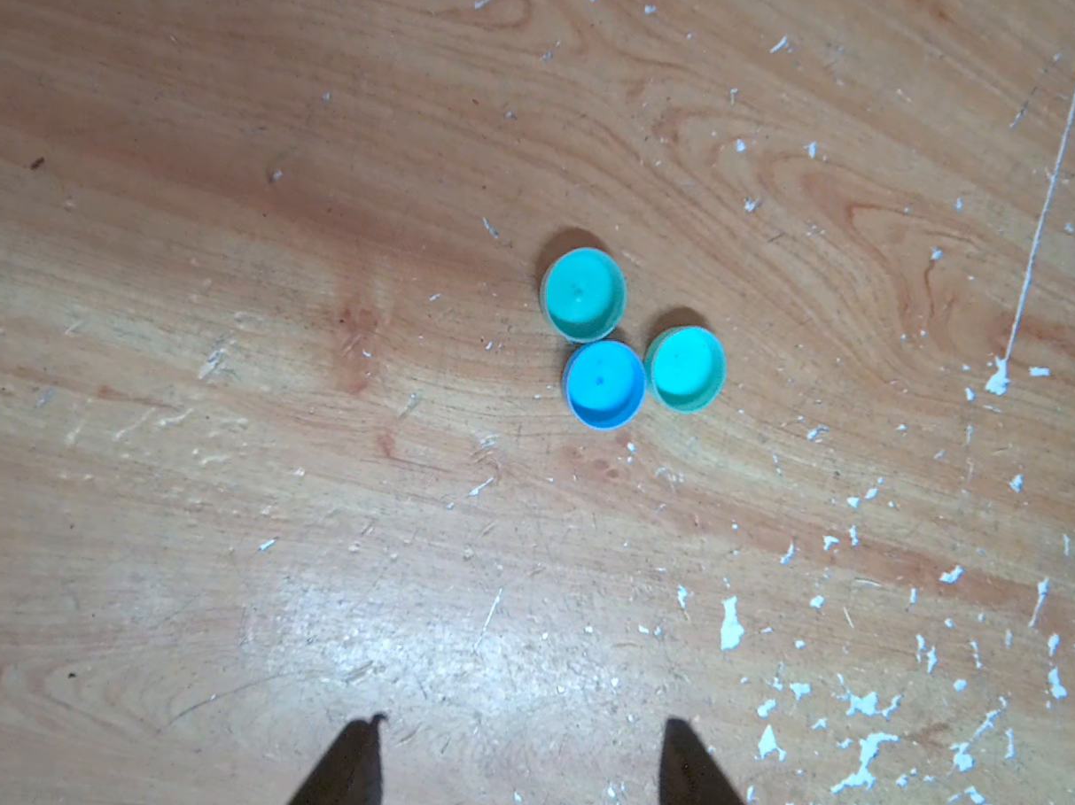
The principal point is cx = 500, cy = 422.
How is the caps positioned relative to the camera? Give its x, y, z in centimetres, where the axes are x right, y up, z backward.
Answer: (5.8, 1.4, -19.9)
